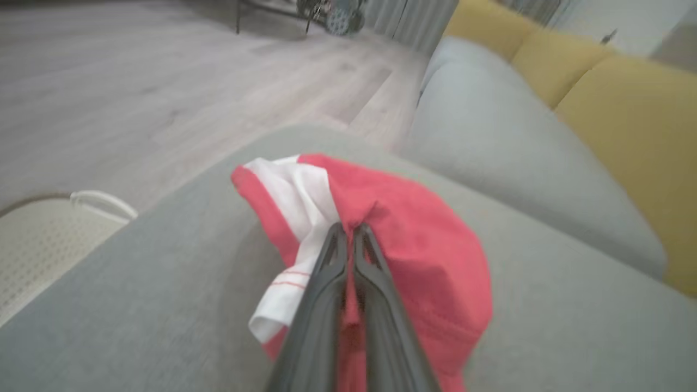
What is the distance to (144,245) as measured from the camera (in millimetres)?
179

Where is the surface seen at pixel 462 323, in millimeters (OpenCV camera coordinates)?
(59, 60, 136)

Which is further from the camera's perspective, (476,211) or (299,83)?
(299,83)

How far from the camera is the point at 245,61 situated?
1.332 m

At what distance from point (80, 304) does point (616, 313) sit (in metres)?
0.444

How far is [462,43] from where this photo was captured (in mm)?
1919

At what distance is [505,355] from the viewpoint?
0.613 ft

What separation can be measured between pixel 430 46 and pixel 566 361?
142.42 inches

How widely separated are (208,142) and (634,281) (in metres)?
0.996

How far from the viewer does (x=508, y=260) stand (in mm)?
266

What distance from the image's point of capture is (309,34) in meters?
2.085

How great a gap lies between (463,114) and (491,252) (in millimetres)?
518

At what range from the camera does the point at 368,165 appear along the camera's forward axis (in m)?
0.324

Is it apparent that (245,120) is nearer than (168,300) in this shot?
No

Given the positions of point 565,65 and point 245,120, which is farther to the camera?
point 565,65

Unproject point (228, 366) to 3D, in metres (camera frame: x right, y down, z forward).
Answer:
(-0.065, 0.086, 0.142)

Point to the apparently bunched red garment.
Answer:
(424, 262)

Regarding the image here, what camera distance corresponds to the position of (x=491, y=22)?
7.006ft
